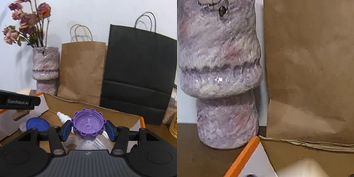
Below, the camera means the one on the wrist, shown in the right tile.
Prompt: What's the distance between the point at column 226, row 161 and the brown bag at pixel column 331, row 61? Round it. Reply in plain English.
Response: About 22 cm apart.

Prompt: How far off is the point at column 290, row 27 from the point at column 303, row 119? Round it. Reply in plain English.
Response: About 15 cm apart.

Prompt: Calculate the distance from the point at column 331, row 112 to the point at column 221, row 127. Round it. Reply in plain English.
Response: Around 17 cm, point to point.

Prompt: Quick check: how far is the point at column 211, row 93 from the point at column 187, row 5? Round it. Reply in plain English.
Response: Looks like 13 cm.

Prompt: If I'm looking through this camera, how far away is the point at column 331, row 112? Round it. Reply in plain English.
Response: 37 cm.

